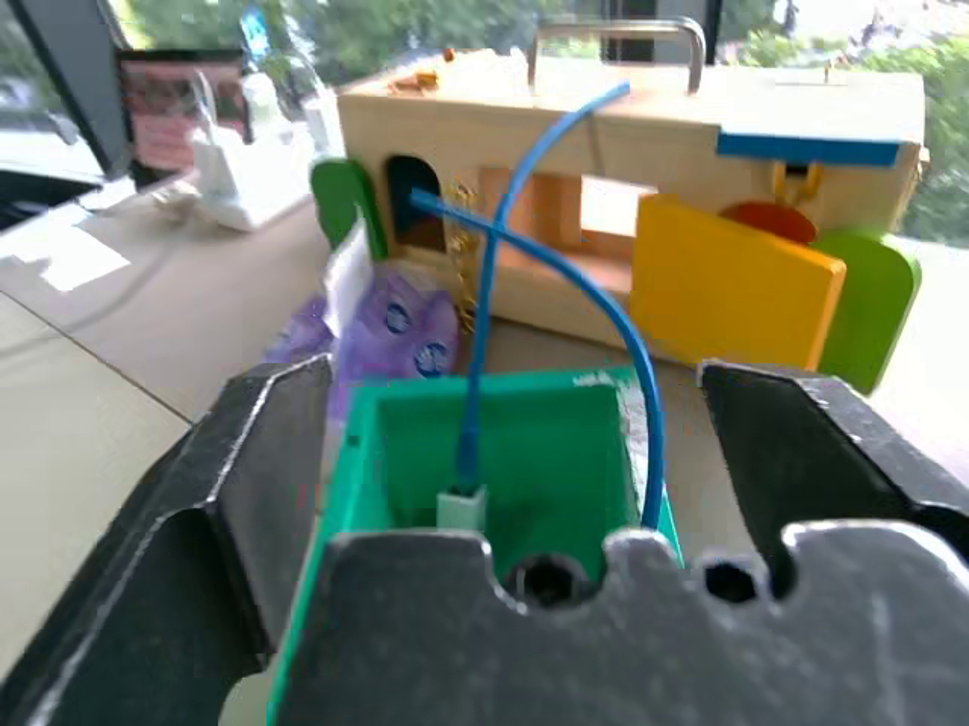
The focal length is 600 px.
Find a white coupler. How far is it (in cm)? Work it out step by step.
Position in the image: (462, 508)
Edges: (436, 511), (485, 511)
Size in pixels = 485 - 436 = 49 px
Physical size ≈ 1.9 cm
Depth = focal length × physical size / size in pixels = 600 × 1.9 / 49 = 23.3 cm
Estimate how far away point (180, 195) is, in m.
0.660
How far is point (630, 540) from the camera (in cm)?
5.8
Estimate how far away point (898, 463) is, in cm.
6.2
